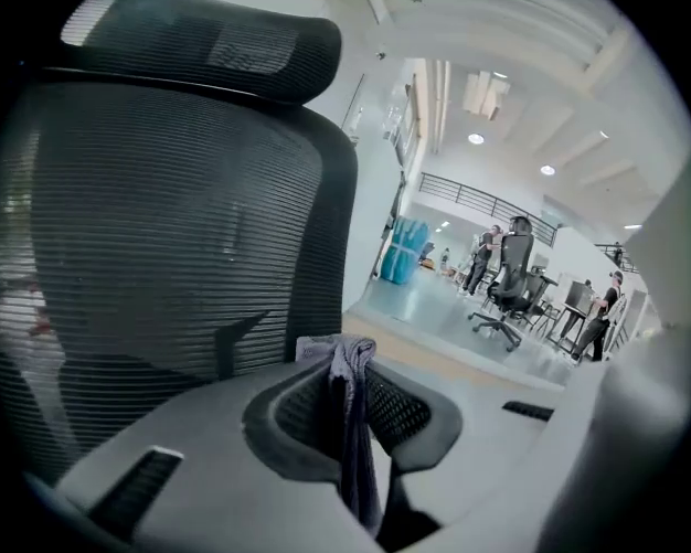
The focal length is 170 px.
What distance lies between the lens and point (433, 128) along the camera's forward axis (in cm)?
427.1

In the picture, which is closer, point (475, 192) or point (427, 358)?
point (427, 358)

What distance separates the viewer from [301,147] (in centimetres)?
18.0

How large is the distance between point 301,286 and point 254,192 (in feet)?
0.366

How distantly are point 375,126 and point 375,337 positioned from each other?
4.059ft

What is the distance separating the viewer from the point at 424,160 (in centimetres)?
541.5

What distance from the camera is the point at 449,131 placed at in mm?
4533

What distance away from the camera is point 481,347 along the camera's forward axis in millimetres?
1165

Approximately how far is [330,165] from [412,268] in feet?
7.680

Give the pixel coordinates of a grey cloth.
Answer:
(353, 419)

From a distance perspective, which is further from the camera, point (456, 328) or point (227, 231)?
point (456, 328)

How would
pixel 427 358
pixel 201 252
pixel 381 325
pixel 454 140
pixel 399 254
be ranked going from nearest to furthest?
pixel 201 252
pixel 427 358
pixel 381 325
pixel 399 254
pixel 454 140

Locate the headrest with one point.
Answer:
(210, 51)

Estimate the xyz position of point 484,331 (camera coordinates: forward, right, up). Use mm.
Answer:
(1485, 1509, -607)

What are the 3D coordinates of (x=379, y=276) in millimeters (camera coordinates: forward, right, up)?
(2406, 487, 0)

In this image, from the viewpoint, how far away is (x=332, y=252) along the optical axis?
0.196 m

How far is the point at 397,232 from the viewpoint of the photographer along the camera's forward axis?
218.1 cm

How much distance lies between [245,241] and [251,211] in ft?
0.102

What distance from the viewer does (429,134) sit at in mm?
4480
